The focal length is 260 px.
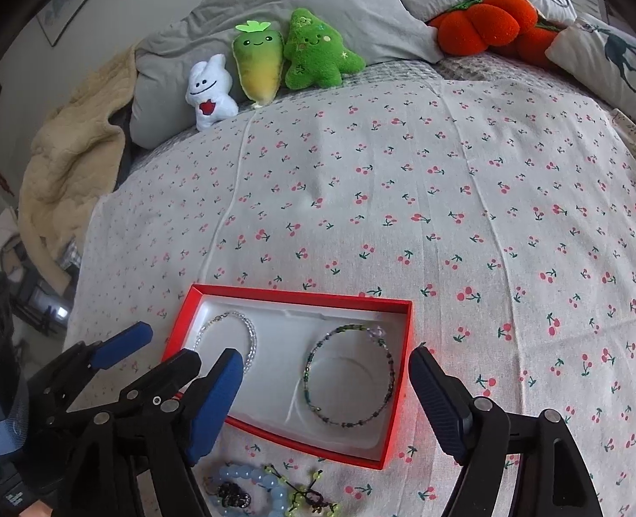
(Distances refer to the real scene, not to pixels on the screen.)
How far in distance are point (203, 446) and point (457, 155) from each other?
0.328 m

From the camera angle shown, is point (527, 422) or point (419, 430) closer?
point (527, 422)

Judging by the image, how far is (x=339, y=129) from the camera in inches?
12.30

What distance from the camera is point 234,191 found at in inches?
13.59

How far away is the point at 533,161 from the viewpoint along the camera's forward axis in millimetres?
218

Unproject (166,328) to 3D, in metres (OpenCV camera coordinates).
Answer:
(-0.170, 0.074, 0.253)

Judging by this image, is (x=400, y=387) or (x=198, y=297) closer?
(x=400, y=387)

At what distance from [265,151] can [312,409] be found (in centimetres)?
32.5

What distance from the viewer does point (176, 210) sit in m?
0.375

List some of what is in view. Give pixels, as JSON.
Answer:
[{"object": "green beaded bracelet", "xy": [350, 376]}, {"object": "blue bead bracelet", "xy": [250, 501]}]

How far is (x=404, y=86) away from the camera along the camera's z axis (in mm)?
321

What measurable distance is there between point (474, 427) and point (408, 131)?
12.33 inches

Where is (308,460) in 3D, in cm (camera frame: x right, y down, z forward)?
(-0.8, 14.1, 14.6)

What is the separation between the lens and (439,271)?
0.194m

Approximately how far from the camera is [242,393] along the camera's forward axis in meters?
0.160

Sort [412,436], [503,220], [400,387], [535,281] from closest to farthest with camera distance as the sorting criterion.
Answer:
[400,387] → [412,436] → [535,281] → [503,220]

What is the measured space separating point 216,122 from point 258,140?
0.859 ft

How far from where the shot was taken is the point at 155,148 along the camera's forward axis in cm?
68.4
